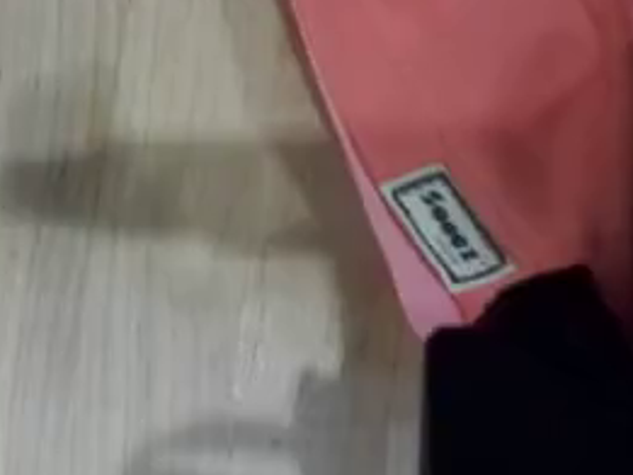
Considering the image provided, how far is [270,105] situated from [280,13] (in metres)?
0.028

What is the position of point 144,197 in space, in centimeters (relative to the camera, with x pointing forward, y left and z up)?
(26.7, 5.0, 1.2)

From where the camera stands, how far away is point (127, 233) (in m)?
0.266

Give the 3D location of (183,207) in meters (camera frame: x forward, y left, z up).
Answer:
(0.266, 0.039, 0.009)

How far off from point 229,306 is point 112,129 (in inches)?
2.46

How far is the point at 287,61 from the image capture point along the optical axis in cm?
26.8

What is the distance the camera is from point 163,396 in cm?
26.4

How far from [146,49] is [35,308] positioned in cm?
8.2

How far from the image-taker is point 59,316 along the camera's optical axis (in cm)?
26.5

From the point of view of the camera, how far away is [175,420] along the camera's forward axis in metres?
0.264

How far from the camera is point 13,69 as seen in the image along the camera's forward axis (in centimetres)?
26.8

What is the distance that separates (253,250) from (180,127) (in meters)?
0.043

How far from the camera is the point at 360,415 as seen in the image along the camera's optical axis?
0.866ft

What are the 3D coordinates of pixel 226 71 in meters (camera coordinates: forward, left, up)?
(0.268, 0.026, 0.050)

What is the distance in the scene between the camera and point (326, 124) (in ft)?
0.881

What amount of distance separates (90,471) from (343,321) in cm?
8.4

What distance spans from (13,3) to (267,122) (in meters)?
0.082

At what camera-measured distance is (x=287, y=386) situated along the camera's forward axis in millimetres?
264
